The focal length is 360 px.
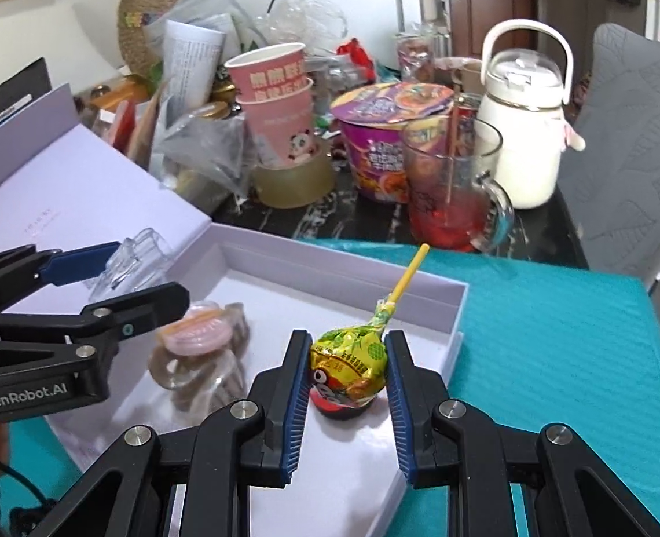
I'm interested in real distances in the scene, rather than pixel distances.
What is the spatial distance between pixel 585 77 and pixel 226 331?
3005mm

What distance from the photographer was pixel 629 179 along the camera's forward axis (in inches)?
16.03

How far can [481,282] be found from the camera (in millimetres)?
269

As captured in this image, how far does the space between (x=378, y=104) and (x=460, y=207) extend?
155 millimetres

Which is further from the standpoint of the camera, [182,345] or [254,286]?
[254,286]

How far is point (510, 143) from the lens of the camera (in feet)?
0.954

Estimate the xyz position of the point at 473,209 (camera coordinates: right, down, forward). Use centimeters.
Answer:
(11.8, -4.8, 27.3)

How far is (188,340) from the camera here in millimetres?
217

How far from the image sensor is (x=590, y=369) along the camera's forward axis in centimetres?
19.4

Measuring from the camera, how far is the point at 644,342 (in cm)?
18.6

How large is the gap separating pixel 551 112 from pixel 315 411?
12.79 inches

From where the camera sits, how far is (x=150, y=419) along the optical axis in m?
0.232

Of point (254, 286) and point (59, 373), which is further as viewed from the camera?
point (254, 286)

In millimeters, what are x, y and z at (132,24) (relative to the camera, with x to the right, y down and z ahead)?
(-334, -393, 418)

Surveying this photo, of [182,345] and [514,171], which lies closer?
[182,345]

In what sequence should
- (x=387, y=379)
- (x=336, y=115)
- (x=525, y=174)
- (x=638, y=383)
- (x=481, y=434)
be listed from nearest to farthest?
(x=481, y=434) < (x=387, y=379) < (x=638, y=383) < (x=525, y=174) < (x=336, y=115)

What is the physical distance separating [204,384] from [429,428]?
6.83 inches

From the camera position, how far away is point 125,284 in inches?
6.60

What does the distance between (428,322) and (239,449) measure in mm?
196

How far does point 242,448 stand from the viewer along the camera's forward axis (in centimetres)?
7.3

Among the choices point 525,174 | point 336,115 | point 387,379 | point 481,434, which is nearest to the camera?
point 481,434

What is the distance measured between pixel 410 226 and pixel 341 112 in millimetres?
139

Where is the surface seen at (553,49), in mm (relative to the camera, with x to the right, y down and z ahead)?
(2008, -1953, 2292)
